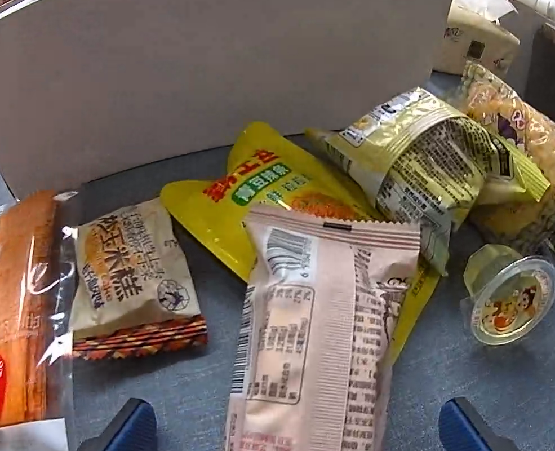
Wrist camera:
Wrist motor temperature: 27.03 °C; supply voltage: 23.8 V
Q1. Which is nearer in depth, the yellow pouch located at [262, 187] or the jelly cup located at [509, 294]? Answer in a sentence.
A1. From the camera's viewpoint, the closer of the yellow pouch located at [262, 187] and the jelly cup located at [509, 294] is the jelly cup.

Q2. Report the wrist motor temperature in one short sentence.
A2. The wrist motor temperature is 27.03 °C.

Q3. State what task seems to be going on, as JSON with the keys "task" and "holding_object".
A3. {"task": "probably picking up or sorting packaged snacks", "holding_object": false}

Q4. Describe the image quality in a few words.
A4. Fairly clear, slightly soft and grainy.

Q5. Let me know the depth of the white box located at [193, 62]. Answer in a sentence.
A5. The camera is separated from the white box located at [193, 62] by 16.6 cm.

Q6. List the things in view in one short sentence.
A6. Several wrapped snack packets, a small clear-lidded cup and a tissue pack sit on a grey-blue surface by a pale panel.

